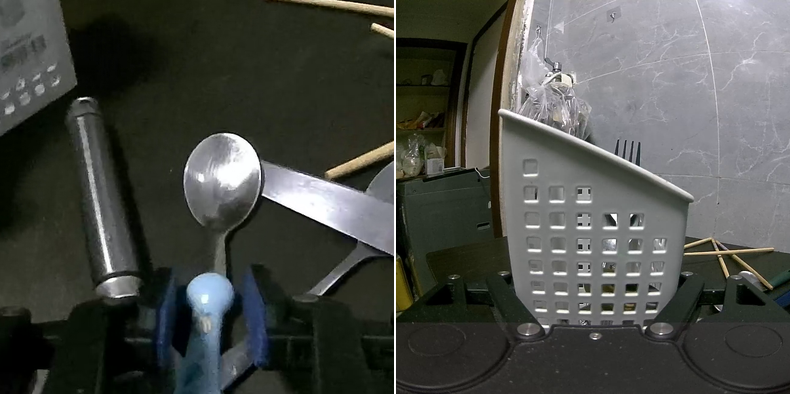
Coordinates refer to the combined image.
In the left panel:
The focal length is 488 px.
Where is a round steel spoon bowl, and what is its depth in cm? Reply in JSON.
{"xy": [222, 179], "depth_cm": 20.2}
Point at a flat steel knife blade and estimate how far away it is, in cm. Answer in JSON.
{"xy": [345, 210], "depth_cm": 19.2}
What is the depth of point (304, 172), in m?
0.213
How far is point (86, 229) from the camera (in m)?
0.181
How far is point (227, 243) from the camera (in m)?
0.188
